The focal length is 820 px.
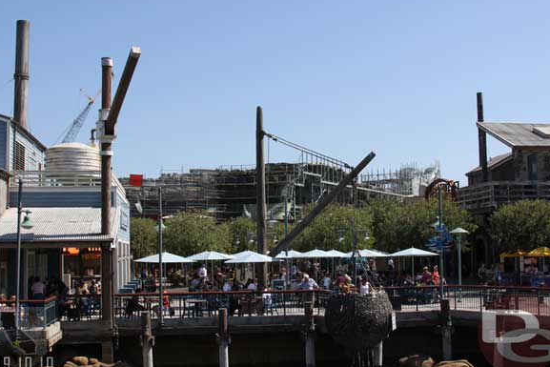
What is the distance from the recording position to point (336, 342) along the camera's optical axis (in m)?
26.9

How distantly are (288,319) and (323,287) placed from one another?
23.7 feet

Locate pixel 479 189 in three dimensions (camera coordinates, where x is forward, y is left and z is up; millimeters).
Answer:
(55147, -13861, -387)

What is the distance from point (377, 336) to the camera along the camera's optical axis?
85.1 feet

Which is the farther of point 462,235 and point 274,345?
point 462,235

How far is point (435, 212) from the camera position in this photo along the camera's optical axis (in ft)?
172

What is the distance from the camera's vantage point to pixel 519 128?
58.2 meters

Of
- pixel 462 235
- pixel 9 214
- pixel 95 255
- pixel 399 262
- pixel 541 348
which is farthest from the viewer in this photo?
pixel 399 262

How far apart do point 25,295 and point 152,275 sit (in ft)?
90.1

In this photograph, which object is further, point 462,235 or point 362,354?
point 462,235

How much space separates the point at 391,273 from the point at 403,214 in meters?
14.7

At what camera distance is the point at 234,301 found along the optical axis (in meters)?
28.2

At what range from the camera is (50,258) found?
35243 mm

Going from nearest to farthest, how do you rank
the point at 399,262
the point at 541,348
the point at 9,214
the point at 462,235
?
1. the point at 541,348
2. the point at 9,214
3. the point at 462,235
4. the point at 399,262

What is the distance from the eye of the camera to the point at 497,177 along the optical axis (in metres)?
61.5

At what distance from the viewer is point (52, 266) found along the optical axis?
35.4 metres

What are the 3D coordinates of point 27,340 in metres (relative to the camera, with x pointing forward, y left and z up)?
(23.57, 7.14, -4.53)

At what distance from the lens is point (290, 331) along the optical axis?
91.2 feet

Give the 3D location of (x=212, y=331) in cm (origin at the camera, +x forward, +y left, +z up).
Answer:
(2733, 210, -494)

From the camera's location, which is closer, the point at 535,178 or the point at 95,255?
the point at 95,255

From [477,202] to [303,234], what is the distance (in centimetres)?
1202

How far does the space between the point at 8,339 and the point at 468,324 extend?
48.3 feet

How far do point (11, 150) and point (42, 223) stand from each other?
6.24 metres
